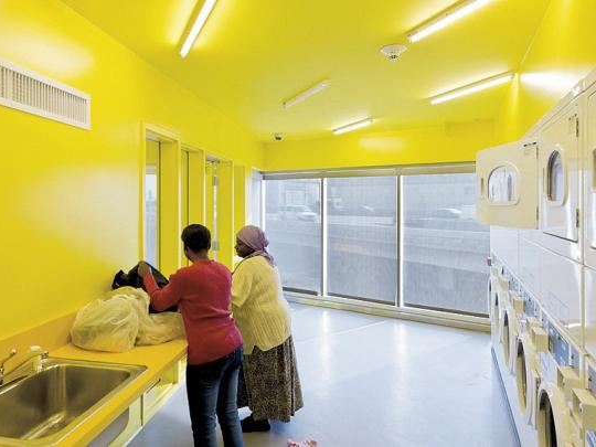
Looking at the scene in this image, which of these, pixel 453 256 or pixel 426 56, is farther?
pixel 453 256

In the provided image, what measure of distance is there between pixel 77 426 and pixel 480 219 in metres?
3.01

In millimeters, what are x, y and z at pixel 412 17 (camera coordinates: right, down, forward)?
(694, -1259, 2244)

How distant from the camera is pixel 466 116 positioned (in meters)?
4.50

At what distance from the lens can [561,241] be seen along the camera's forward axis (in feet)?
4.98

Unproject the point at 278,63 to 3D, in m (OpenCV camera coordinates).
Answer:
(-0.16, -1.27, 2.89)

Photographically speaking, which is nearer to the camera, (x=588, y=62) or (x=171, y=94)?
(x=588, y=62)

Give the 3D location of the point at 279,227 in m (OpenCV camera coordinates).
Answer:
(-0.32, 0.07, 6.18)

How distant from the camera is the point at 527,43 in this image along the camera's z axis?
2.60 m

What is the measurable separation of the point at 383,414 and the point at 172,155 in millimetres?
2742

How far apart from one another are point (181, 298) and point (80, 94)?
4.41 ft

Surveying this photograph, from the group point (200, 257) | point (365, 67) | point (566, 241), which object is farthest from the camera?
point (365, 67)

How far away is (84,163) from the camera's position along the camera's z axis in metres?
2.16

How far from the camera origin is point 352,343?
430 cm

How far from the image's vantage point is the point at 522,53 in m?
2.76

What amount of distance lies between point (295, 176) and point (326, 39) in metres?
3.51

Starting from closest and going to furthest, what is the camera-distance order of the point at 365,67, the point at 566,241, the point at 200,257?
the point at 566,241 < the point at 200,257 < the point at 365,67

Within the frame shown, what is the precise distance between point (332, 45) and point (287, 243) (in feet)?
12.9

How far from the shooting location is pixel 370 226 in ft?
18.4

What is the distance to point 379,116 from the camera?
4.47m

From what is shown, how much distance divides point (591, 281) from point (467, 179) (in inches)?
160

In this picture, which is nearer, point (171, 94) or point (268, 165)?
point (171, 94)

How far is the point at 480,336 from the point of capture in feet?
15.2
